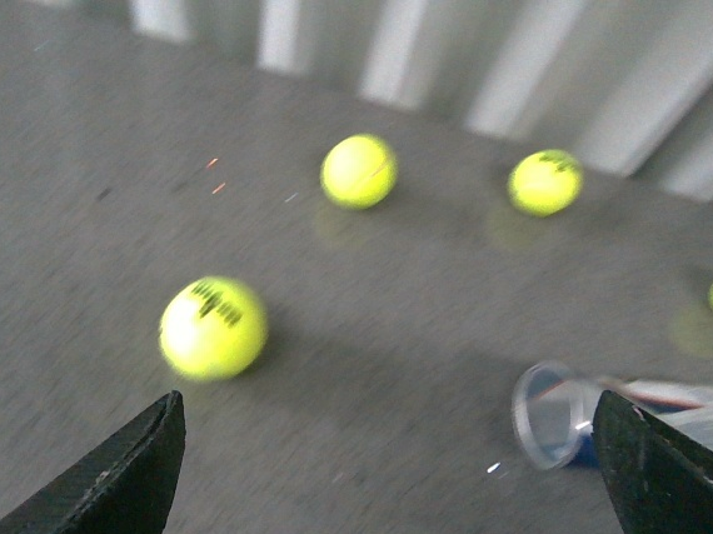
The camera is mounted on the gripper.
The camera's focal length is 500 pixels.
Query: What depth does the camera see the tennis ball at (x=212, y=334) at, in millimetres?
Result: 319 millimetres.
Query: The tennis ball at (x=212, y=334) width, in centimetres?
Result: 7 centimetres.
